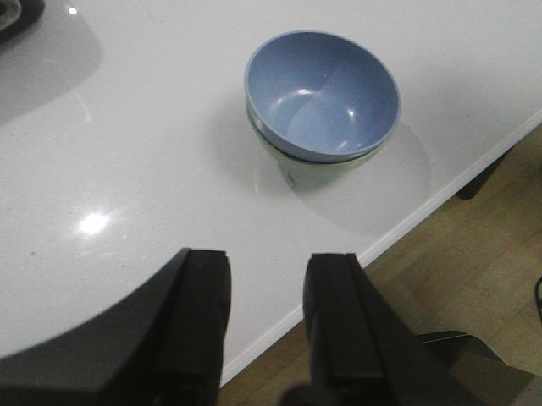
**Question:** Checking: how far is the surface at 461,306 from the surface at 343,389?
A: 0.72 m
B: 1.61 m
C: 0.48 m
D: 1.08 m
**Answer:** D

**Question:** For this image, determine the depth of the surface at 118,177.
A: 0.78 m
B: 0.39 m
**Answer:** B

**Question:** I'm trying to figure out if the surface at 504,297 or the surface at 343,389 is closer to the camera. Which?
A: the surface at 343,389
B: the surface at 504,297
**Answer:** A

